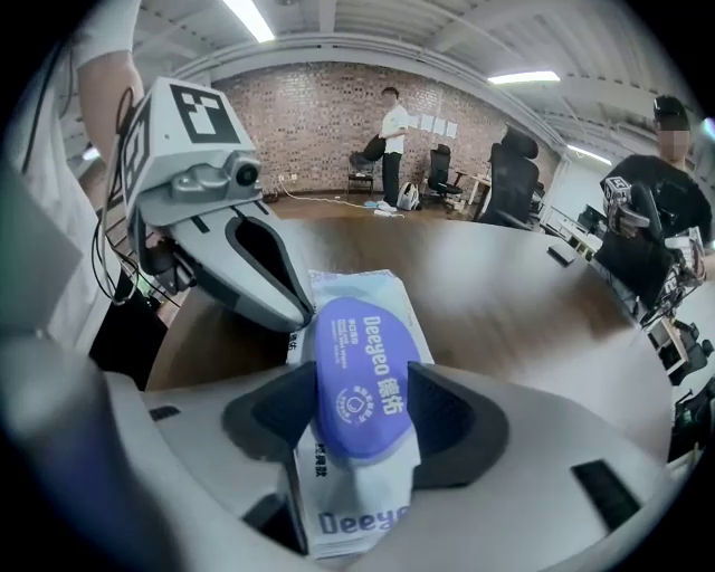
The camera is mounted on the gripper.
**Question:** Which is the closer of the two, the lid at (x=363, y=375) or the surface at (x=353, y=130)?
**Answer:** The lid at (x=363, y=375).

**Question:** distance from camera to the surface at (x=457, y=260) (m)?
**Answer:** 0.262 m.

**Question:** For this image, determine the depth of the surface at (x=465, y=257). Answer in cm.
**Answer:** 27.2 cm.

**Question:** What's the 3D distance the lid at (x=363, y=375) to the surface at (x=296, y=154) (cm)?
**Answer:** 355.3 cm.

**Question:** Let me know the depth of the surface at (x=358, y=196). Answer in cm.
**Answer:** 307.3 cm.

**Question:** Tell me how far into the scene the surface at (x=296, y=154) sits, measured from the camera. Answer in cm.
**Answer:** 252.9 cm.

